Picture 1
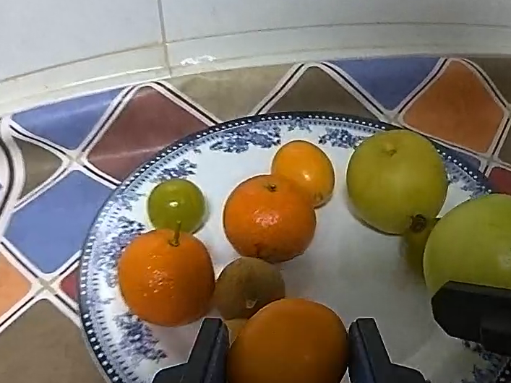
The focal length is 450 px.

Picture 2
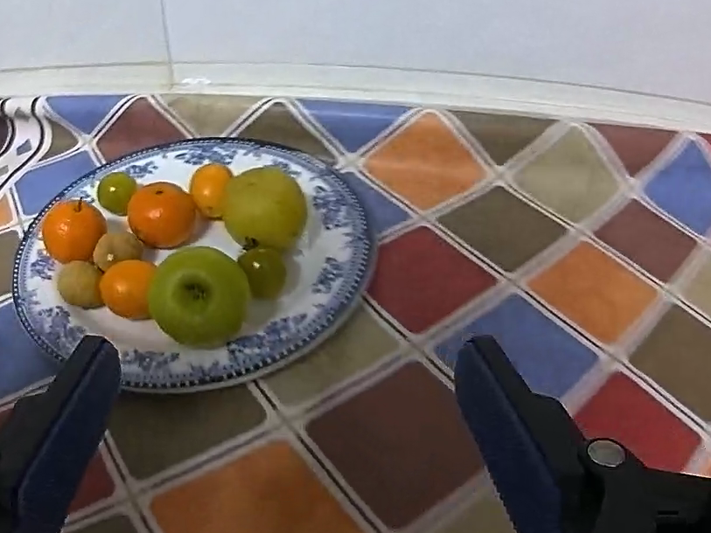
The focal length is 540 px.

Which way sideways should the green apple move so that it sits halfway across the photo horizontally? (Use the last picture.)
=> Right
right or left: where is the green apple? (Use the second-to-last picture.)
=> Right
